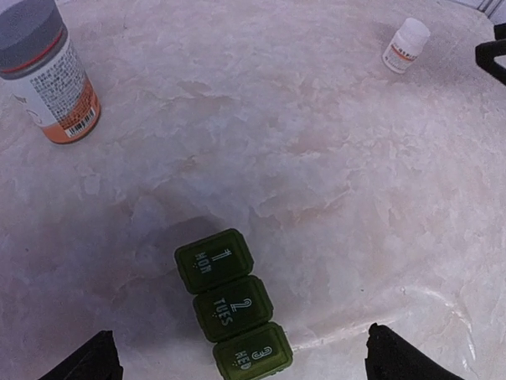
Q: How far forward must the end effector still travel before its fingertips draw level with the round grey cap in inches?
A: 3.1 inches
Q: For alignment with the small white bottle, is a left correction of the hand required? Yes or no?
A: no
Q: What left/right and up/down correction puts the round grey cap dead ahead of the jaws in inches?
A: left by 4.5 inches; up by 4.8 inches
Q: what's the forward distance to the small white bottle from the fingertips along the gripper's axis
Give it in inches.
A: 8.2 inches
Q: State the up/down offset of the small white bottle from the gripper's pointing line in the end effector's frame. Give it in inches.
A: up by 5.1 inches
